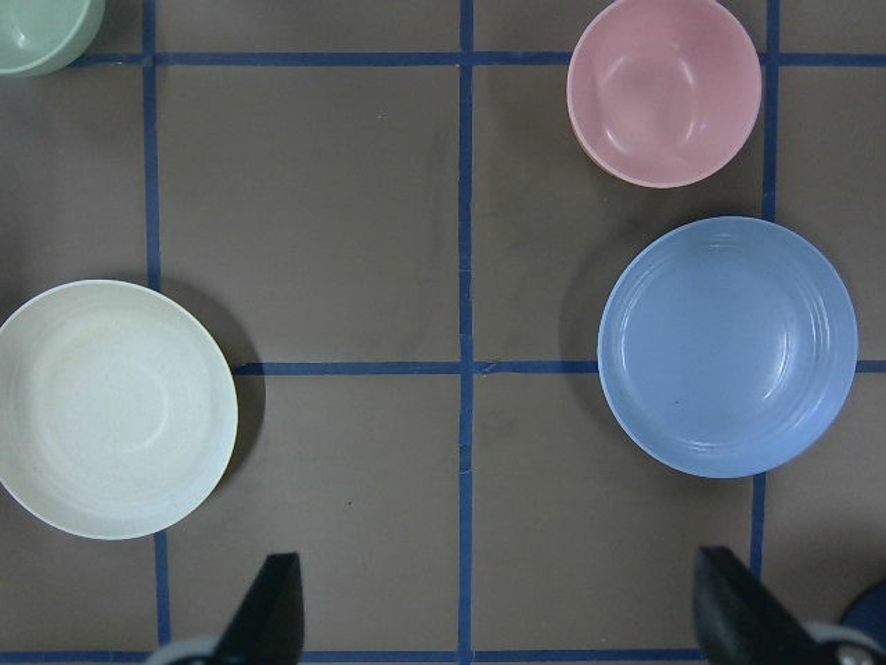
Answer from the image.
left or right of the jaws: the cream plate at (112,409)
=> left
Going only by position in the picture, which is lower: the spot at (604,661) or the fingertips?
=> the spot at (604,661)
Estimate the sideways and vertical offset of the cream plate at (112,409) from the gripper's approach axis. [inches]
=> 10.9 to the left, then 1.6 down
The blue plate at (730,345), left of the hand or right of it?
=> right
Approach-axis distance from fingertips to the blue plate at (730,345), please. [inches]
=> 14.0
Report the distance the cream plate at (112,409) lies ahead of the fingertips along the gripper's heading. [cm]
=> 34.5
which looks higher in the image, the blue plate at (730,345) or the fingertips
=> the blue plate at (730,345)
